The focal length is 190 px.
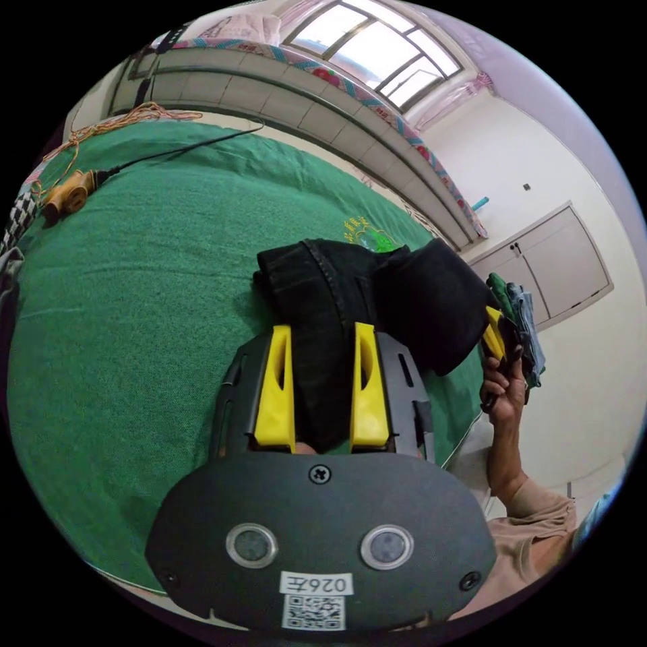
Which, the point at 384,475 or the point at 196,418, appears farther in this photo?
the point at 196,418

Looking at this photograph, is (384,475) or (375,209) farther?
(375,209)

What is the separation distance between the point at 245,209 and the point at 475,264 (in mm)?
2722

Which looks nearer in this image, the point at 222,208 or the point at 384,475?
the point at 384,475

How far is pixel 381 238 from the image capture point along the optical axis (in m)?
0.41

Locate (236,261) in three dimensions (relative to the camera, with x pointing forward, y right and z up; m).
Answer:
(0.180, -0.095, 0.072)

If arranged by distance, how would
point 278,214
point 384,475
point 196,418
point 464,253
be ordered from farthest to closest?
1. point 464,253
2. point 278,214
3. point 196,418
4. point 384,475

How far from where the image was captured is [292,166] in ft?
1.01

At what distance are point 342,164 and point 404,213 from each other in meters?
0.28

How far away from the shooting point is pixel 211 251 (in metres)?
0.17

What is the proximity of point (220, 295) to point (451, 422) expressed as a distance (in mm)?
465

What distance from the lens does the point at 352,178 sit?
0.45 meters

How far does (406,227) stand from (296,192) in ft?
1.33

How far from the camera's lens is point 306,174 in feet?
1.07

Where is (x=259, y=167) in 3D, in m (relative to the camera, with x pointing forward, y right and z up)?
(0.265, -0.126, 0.303)

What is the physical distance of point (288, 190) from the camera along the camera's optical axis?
0.29m

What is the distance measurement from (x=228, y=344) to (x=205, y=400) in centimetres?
5.0

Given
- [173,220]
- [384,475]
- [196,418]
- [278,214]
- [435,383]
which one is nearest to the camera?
[384,475]

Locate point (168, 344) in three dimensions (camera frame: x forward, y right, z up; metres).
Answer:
(0.121, -0.127, -0.012)

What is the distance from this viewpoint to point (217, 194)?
0.20 meters

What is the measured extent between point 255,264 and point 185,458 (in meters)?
0.19

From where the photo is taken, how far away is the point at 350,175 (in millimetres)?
447

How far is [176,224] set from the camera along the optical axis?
6.03 inches
